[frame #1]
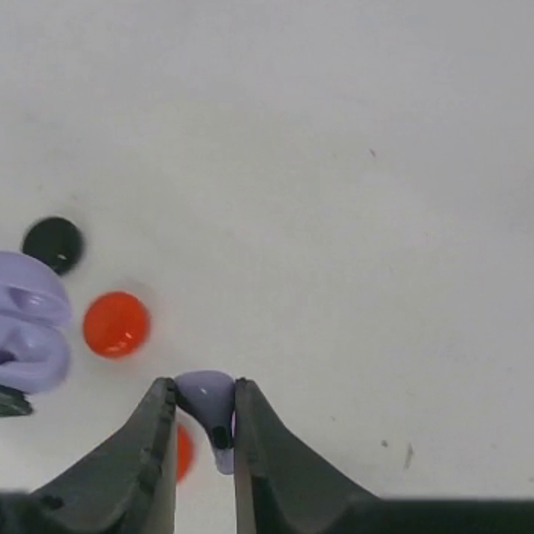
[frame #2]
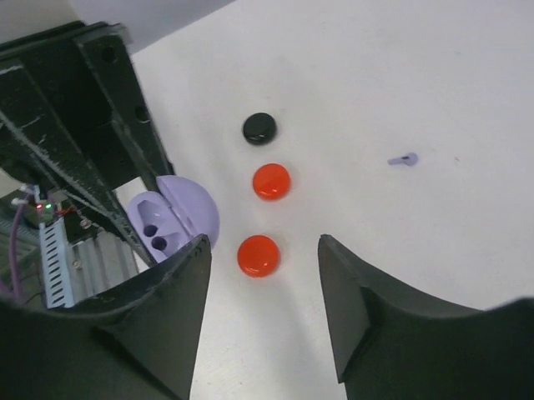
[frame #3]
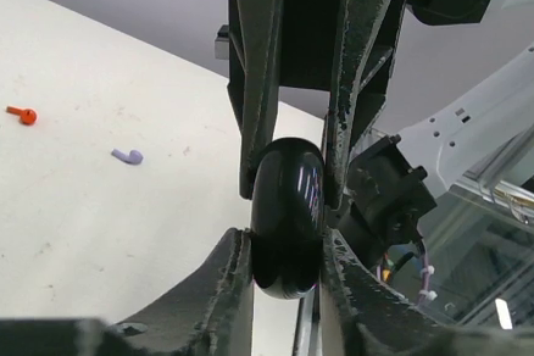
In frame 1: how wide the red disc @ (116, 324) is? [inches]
1.9 inches, roughly.
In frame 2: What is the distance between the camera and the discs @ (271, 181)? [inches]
Somewhere near 16.0 inches.
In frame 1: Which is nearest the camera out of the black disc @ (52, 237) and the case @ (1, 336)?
Going with the case.
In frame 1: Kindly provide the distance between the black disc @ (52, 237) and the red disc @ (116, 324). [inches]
Around 3.6 inches, point to point.
